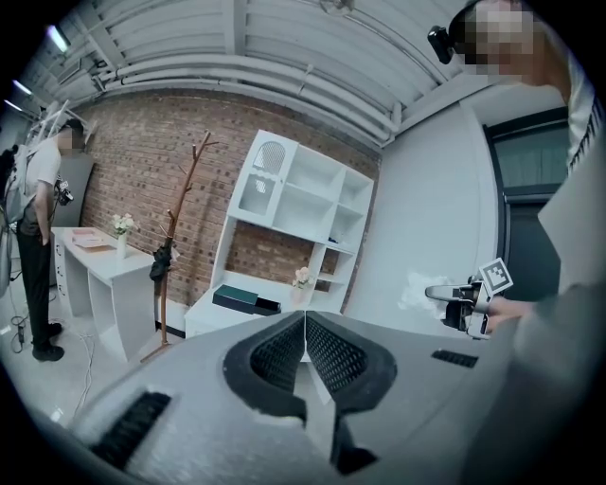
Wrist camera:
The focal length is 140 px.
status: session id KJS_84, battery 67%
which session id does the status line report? The session id is KJS_84.
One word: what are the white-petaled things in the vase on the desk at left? Flowers
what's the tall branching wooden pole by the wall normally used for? Hanging coats and bags
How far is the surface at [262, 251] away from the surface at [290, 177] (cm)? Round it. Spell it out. Sixty-eight centimetres.
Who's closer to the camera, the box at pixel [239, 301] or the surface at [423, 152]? The box at pixel [239, 301].
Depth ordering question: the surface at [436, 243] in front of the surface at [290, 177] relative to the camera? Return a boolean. True
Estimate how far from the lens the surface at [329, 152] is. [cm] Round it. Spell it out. One hundred thirty-four centimetres.
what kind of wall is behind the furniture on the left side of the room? It's a bare brick wall.
